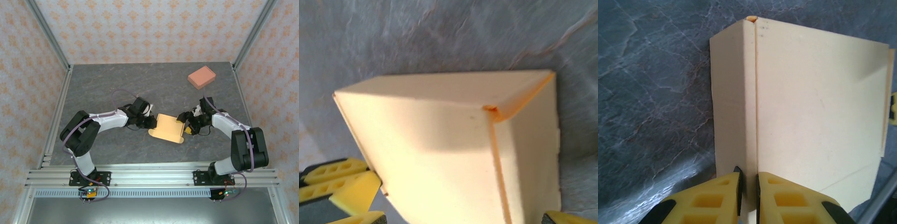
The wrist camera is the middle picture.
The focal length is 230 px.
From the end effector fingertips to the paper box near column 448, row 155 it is 1.1 inches.
